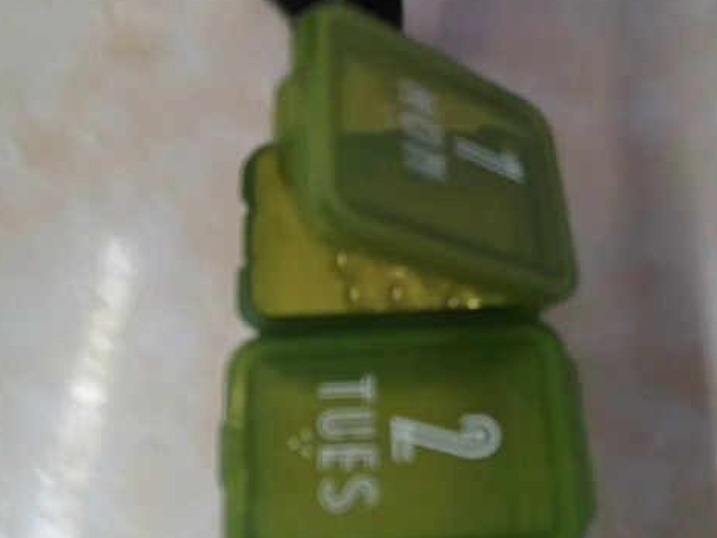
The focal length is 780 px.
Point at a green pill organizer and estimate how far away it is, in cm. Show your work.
Position in the image: (406, 449)
Endpoints: (222, 461), (584, 439)
Size in pixels = √((584 - 222)² + (461 - 439)²) = 363 px
Physical size ≈ 3.8 cm
Distance = focal length · physical size / size in pixels = 780 · 3.8 / 363 = 8.2 cm
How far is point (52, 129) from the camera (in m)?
0.19
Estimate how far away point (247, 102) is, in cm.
19.2
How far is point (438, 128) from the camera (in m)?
0.09
